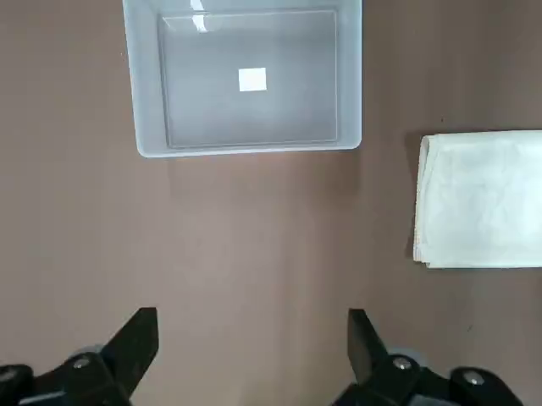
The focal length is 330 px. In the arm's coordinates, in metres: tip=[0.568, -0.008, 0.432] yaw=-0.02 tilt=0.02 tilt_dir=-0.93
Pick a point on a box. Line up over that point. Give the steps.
Box: pixel (245, 150)
Going straight down, the gripper lands at: (268, 201)
Offset right in the picture ≈ -0.032 m
Offset up in the picture ≈ 0.087 m
Picture right, in the arm's axes = (cos(yaw), sin(yaw)) = (cos(-0.02), sin(-0.02)) = (1.000, -0.020)
Picture up, in the arm's axes = (-sin(yaw), cos(yaw)) = (0.020, 1.000)
Move = offset right × picture right + offset up × picture up = -0.032 × (1.000, -0.020) + 0.087 × (0.020, 1.000) = (-0.030, 0.088) m
Goal = tip + move = (0.568, -0.008) + (-0.030, 0.088) = (0.538, 0.080) m
Distance to move = √((-0.030)² + 0.088²) = 0.093 m
Lined up to begin with (within 0.02 m)? 0.093 ≥ 0.02, so no
